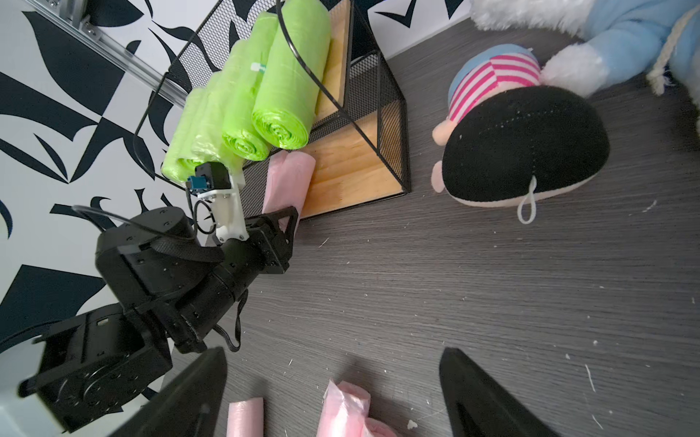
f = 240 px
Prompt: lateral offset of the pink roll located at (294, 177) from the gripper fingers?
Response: 0.08 m to the left

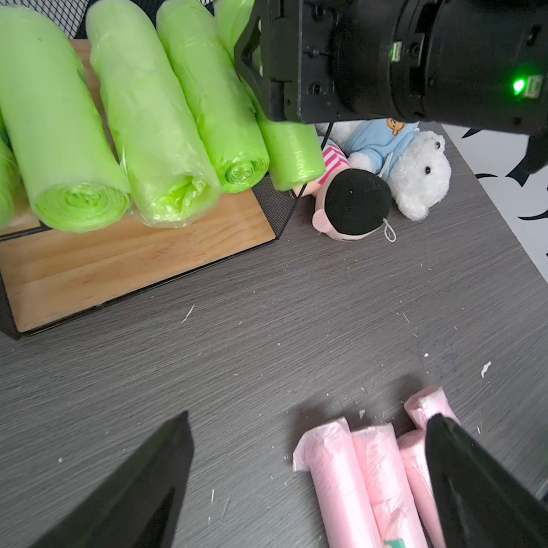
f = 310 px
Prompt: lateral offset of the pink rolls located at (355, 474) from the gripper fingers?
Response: 0.05 m to the right

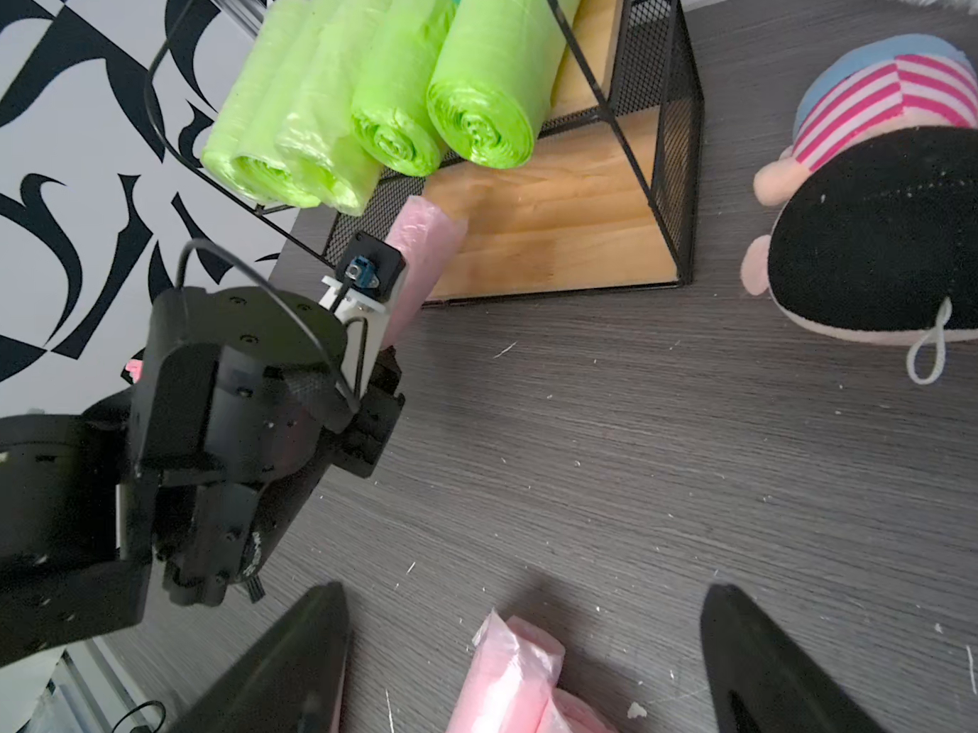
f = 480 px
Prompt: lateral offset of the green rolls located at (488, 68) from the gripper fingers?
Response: 0.02 m to the left

